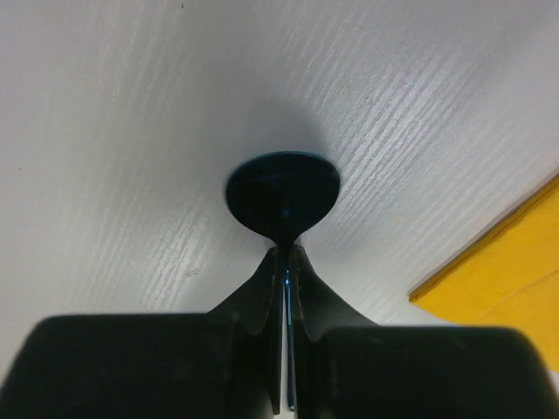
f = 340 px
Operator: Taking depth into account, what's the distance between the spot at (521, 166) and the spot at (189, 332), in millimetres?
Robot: 133
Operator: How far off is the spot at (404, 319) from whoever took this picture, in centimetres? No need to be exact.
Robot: 18
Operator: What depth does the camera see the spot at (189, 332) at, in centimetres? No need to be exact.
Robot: 3
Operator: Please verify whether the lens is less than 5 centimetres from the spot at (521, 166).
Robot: No
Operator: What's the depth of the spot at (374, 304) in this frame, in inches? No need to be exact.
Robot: 7
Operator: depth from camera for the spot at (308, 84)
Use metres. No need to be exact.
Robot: 0.11
